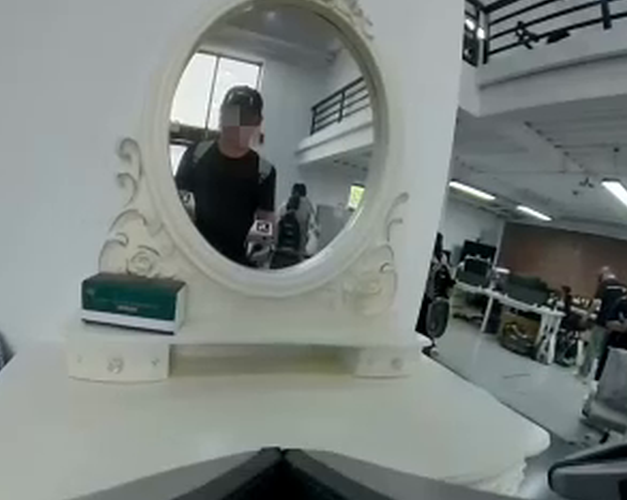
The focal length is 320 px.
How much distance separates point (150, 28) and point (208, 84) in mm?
150

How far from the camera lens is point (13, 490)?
0.628ft

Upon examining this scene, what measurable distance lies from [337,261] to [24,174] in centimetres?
63.7

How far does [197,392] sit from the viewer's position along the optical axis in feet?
1.56

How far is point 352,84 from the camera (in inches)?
26.64

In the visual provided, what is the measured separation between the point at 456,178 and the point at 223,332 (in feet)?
15.30

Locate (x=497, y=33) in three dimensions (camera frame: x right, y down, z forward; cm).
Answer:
(190.1, -227.6, 292.0)

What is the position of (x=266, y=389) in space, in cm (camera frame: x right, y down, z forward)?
(-8.1, 24.6, 52.6)

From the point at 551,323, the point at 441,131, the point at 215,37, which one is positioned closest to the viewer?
the point at 215,37

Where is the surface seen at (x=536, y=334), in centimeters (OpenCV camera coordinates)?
(355.4, 121.7, 454.5)

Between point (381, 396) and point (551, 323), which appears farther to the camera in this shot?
point (551, 323)

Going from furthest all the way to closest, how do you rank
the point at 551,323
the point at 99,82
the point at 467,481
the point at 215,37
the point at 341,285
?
the point at 551,323, the point at 341,285, the point at 215,37, the point at 99,82, the point at 467,481

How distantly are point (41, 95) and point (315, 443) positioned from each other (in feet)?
2.44

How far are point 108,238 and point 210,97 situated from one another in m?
0.32

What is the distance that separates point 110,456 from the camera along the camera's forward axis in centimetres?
28.8

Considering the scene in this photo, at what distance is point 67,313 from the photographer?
50.1cm

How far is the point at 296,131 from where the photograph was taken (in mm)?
652

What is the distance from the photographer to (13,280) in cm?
46.2

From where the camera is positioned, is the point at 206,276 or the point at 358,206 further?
the point at 358,206

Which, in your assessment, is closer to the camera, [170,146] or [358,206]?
[170,146]

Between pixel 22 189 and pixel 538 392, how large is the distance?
4.29 metres

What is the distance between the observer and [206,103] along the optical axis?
1.861ft

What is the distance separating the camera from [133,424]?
35.8 cm
